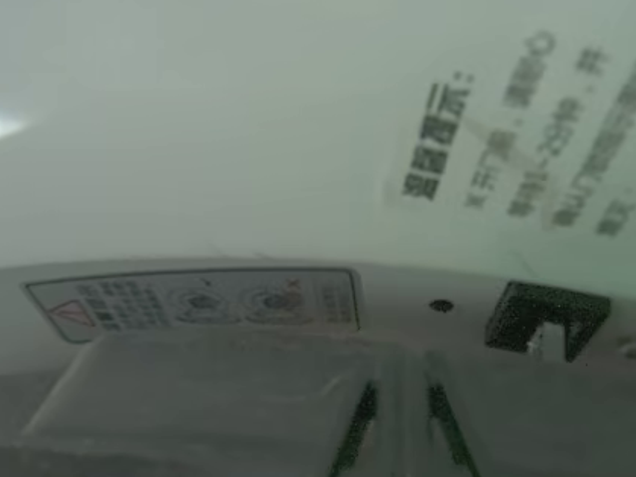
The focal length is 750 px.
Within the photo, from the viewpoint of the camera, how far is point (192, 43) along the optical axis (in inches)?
3.84

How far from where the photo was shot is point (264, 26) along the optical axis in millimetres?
94

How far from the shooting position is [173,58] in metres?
0.10

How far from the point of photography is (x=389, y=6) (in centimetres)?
8.8

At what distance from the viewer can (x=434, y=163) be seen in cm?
10.1

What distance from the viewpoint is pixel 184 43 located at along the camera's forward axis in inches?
3.85
